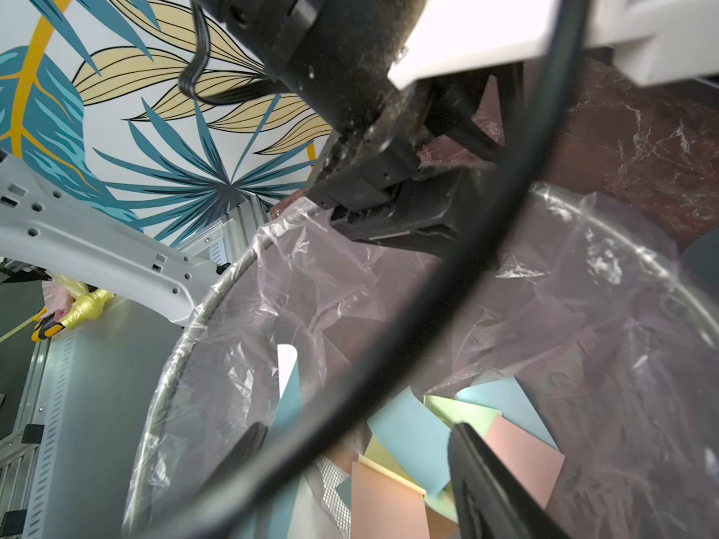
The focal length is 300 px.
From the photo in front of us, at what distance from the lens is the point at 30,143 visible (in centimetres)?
45.0

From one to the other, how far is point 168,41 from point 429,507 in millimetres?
605

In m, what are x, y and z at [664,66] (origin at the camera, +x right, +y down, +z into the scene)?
(0.070, -0.043, 0.069)

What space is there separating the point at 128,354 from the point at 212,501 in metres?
0.643

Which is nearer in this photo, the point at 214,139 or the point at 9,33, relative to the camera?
the point at 9,33

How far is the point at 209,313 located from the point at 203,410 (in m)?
0.048

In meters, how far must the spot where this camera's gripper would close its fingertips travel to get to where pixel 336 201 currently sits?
0.086

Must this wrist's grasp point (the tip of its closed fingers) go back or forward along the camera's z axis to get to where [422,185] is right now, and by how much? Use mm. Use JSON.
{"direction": "forward", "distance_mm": 19}

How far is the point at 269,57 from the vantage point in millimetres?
106

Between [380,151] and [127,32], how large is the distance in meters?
0.525

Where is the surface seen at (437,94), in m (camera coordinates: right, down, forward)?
(0.028, -0.058, 0.106)

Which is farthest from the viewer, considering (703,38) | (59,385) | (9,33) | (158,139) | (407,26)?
(59,385)

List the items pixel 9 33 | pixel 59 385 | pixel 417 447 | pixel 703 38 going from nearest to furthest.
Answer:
1. pixel 703 38
2. pixel 417 447
3. pixel 9 33
4. pixel 59 385

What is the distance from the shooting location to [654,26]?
0.063 meters

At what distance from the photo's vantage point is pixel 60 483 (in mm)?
482

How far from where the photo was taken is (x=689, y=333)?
10.0 cm

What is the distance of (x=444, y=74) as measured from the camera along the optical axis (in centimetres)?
9.3

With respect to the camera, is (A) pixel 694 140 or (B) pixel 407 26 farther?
(A) pixel 694 140

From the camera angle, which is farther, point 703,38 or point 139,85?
point 139,85

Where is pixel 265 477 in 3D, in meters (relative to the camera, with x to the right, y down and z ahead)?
(-0.025, 0.051, 0.081)

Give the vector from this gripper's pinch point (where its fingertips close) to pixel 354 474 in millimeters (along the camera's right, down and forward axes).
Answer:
(-4, 91, 127)

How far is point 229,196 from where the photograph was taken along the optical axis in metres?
0.634

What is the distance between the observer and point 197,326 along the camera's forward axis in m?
0.167

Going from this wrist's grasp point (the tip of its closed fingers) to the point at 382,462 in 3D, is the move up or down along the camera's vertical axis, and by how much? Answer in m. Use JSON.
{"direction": "down", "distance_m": 0.089}

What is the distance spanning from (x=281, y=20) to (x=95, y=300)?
0.761m

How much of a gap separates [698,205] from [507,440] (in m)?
0.358

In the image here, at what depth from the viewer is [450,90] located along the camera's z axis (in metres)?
0.104
